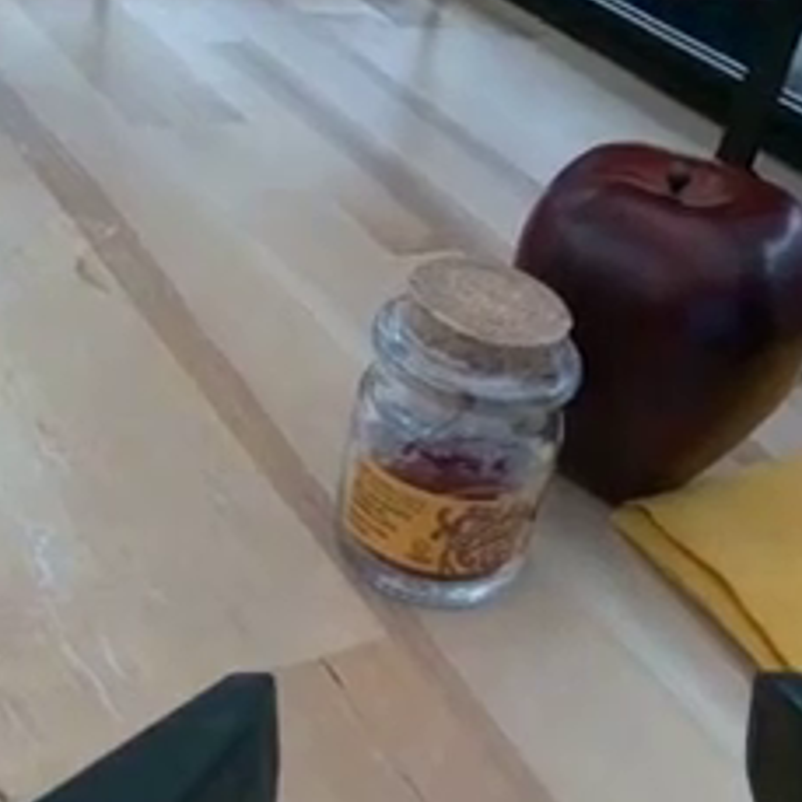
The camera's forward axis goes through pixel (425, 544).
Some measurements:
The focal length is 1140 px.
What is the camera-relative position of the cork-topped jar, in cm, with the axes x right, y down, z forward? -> [0.6, -1.9, 20.5]
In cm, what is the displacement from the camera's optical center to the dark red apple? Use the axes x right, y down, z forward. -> [5.3, -5.2, 22.2]
